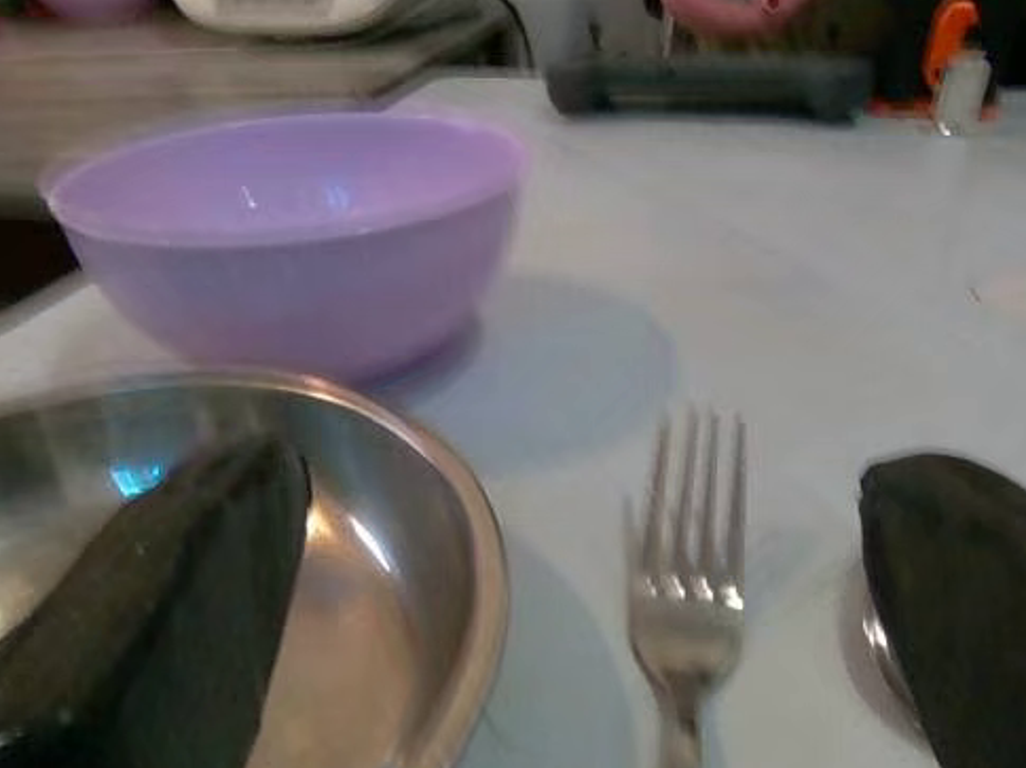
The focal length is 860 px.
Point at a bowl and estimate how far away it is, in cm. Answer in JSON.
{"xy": [326, 244], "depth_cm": 20.3}
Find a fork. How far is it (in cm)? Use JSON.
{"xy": [684, 557], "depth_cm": 19.4}
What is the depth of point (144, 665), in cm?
6.2
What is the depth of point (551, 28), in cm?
95.4
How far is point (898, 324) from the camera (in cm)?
31.3
